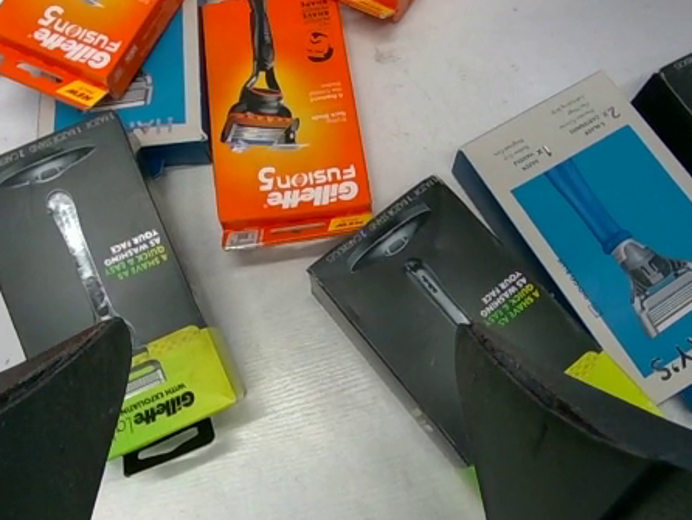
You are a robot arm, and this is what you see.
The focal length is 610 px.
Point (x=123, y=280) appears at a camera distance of 32.8 cm.
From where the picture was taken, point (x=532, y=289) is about 34.3 cm away.
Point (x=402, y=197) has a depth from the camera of 35.8 cm.
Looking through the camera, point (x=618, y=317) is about 35.8 cm away.
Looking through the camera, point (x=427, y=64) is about 45.1 cm away.
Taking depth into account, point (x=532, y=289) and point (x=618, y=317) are 5.8 cm apart.
